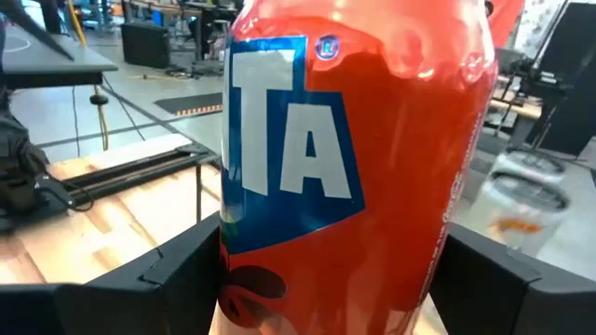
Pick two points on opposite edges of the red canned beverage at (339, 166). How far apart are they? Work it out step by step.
Real size ≈ 5.5 cm
Edges: (223, 163), (465, 171)
Size in the image = √((465 - 223)² + (171 - 163)²) = 242 px
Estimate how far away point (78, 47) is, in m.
1.01
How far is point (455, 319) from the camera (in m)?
0.08
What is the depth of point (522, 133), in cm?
240.4
